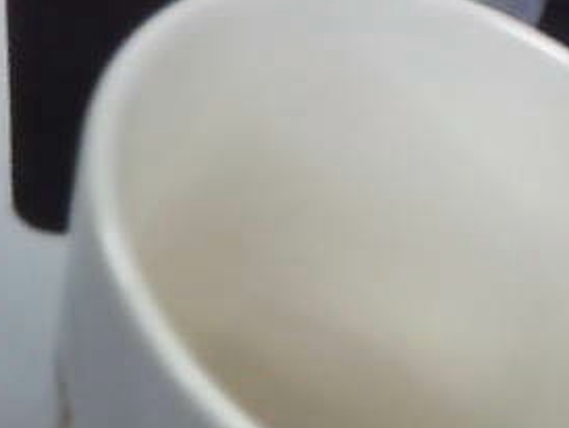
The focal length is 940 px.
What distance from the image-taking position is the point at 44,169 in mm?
250

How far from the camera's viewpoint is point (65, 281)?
0.229 metres

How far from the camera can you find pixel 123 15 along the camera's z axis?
301 millimetres

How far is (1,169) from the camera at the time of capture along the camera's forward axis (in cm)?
24.6

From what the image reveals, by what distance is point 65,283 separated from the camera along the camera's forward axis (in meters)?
0.228

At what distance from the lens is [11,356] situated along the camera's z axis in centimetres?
21.1
